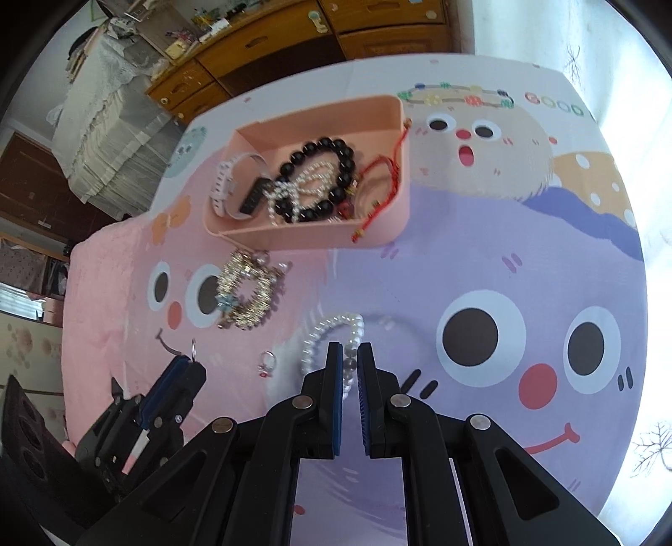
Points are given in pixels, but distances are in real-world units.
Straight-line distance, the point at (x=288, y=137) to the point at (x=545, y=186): 254 millimetres.
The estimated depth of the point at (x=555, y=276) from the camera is 148 millimetres.
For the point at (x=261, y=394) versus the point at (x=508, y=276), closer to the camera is the point at (x=508, y=276).
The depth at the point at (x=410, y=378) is 170 millimetres.
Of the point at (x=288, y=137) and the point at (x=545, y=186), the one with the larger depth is the point at (x=288, y=137).
